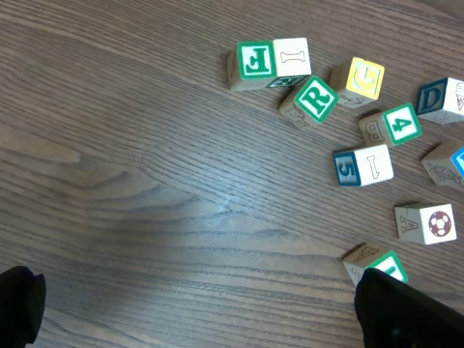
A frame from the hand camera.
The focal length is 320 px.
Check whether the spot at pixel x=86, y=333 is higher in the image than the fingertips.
No

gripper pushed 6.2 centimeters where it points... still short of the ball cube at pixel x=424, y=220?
Yes

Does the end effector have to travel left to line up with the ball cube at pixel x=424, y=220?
No

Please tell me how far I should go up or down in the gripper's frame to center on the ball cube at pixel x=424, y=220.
Down by 7.6 centimeters

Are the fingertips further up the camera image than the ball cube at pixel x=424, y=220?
No

